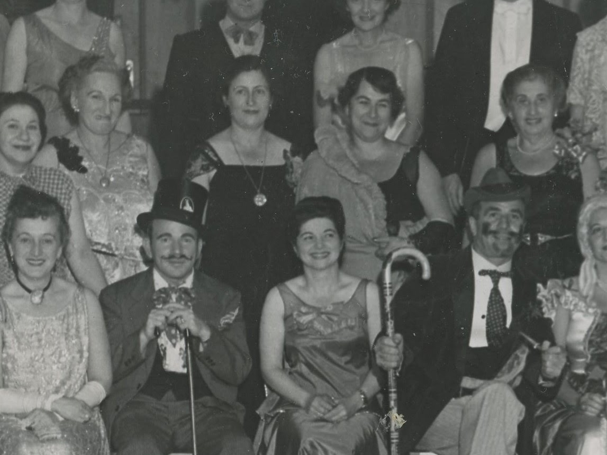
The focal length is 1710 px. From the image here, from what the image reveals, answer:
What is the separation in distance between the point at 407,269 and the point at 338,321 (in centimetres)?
40

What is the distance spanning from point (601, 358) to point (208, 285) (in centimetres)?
134

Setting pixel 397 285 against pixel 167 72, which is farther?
pixel 167 72

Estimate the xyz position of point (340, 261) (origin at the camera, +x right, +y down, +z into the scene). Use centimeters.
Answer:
(13, 12, 595)

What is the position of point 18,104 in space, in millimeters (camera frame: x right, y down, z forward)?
(-961, -416, 5902)

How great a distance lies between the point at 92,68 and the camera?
20.4ft

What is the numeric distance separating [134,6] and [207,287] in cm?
349

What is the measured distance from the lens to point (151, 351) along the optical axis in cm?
568

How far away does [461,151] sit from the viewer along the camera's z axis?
6.69 m

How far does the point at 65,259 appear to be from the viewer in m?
5.89

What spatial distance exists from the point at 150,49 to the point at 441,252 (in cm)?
337

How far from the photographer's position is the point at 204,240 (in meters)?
6.17

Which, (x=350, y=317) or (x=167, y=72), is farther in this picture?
(x=167, y=72)

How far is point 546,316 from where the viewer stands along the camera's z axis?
567 cm

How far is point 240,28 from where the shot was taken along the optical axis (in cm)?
686

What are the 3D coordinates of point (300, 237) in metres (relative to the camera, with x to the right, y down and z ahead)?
(-0.01, 0.03, 5.67)

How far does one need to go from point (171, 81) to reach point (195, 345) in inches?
63.3

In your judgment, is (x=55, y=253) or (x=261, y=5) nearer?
(x=55, y=253)

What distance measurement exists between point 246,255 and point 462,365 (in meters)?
0.92

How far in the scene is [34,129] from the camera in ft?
19.3

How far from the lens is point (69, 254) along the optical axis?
19.2 ft
